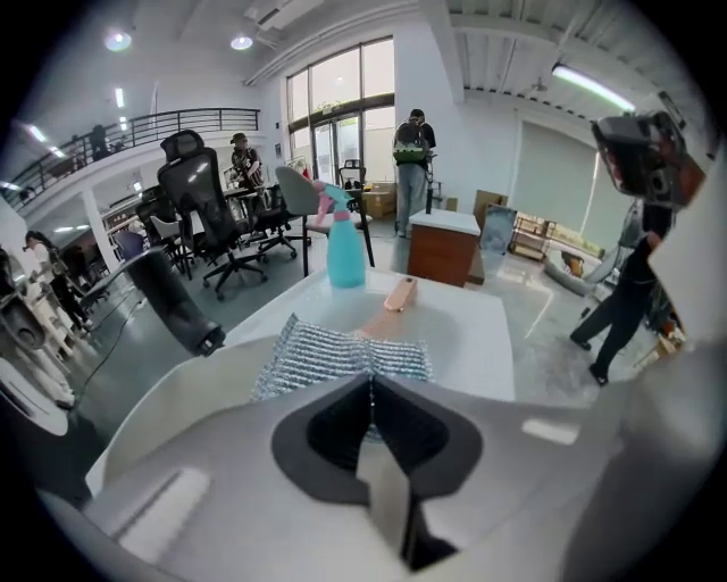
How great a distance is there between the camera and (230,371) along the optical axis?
0.15 metres

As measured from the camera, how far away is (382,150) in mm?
3297

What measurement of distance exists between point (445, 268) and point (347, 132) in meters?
4.61

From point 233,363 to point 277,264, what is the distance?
63.66 inches

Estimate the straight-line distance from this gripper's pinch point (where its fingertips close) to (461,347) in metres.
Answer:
0.18

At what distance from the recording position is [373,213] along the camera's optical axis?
3169 millimetres

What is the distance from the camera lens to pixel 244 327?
0.25m

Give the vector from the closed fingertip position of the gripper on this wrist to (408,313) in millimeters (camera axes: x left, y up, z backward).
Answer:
(-61, 13, -181)

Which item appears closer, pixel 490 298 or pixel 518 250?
pixel 490 298

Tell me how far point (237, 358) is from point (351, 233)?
0.27 metres

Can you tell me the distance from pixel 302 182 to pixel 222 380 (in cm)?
89.4

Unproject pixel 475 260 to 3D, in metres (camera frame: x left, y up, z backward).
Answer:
(-1.458, 0.399, -2.104)

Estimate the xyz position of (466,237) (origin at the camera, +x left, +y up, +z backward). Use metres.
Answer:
(-0.553, 0.301, -0.872)

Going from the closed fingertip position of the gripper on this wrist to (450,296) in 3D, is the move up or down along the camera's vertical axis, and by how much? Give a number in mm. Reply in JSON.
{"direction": "up", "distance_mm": 41}

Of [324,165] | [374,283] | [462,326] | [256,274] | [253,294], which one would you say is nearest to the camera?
[462,326]

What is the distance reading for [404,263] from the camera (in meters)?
1.57

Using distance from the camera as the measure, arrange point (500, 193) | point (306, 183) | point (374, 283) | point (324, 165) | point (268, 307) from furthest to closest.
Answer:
point (324, 165)
point (500, 193)
point (306, 183)
point (374, 283)
point (268, 307)

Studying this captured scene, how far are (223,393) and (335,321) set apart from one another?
0.19 metres

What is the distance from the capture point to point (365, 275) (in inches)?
14.64

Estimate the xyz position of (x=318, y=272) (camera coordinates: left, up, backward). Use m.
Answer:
(0.120, 0.042, -0.396)

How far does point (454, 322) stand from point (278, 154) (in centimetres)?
650.2

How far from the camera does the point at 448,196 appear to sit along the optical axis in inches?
117.83

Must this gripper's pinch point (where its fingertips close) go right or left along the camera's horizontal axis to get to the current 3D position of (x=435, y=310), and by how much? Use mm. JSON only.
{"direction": "right", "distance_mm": 111}

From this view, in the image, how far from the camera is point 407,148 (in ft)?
4.70

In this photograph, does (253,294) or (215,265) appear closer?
(253,294)

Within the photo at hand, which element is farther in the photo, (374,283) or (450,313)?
(374,283)

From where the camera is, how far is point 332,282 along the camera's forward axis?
0.36 m
